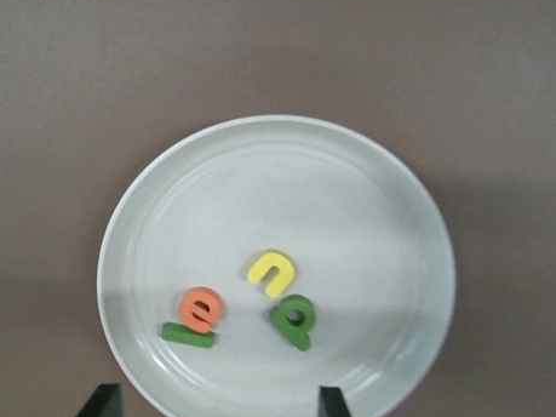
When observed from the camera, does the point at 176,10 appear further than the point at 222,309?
No

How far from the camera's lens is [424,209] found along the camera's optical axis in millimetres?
255

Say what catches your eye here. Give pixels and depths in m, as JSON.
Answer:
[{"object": "beige plate", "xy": [347, 210], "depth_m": 0.269}]

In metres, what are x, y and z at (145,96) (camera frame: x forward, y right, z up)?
(0.259, -0.073, 0.062)

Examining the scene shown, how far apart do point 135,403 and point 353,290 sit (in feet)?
0.53

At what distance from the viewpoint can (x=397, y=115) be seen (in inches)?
10.51

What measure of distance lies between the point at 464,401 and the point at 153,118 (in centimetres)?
26.3

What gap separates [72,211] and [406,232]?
0.19 m

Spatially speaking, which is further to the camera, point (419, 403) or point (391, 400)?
point (419, 403)

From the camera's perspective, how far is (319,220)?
0.27m

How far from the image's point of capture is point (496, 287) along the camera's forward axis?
289 mm

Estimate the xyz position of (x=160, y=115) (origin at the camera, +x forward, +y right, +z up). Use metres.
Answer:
(0.261, -0.066, 0.051)

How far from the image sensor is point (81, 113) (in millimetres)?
259

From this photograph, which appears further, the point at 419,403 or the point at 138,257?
the point at 419,403

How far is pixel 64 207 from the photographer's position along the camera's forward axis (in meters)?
0.27

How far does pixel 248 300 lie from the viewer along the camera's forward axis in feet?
0.92

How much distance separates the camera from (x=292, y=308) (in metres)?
0.28

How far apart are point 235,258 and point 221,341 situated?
54 mm
